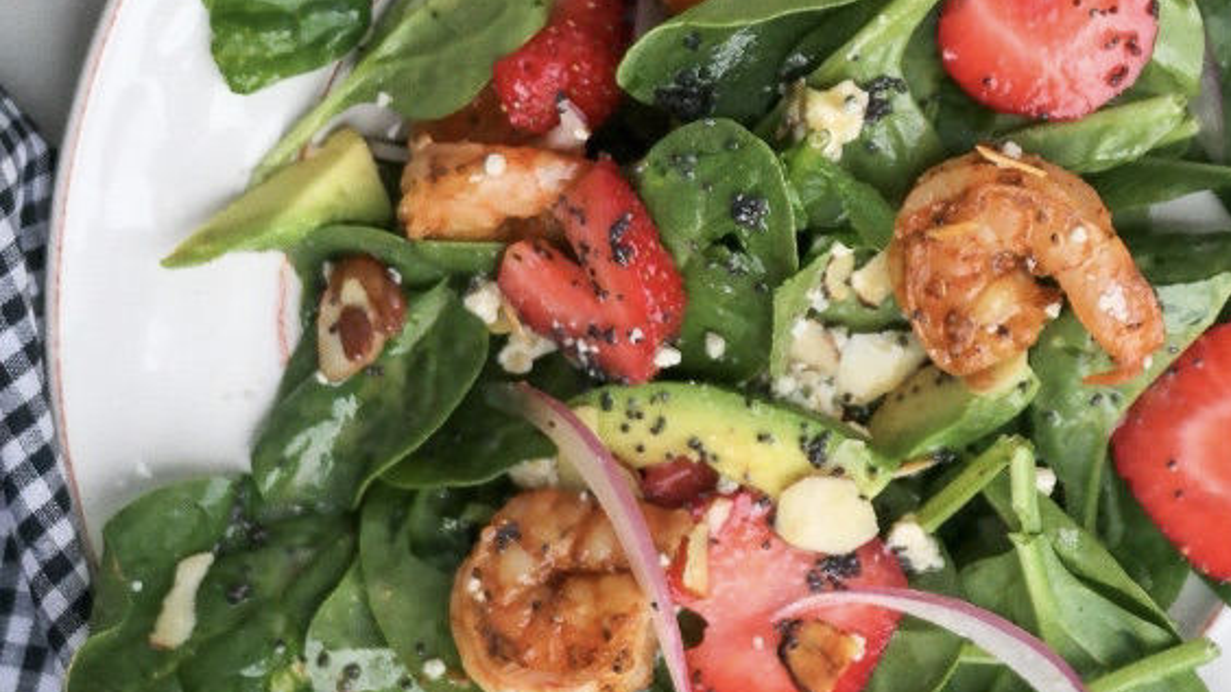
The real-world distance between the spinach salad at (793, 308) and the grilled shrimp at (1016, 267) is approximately 41 millimeters.
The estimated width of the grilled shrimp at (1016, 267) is 38 millimeters.
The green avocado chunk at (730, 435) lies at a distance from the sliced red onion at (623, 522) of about 25 millimeters.
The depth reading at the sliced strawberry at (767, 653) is 484 millimeters.
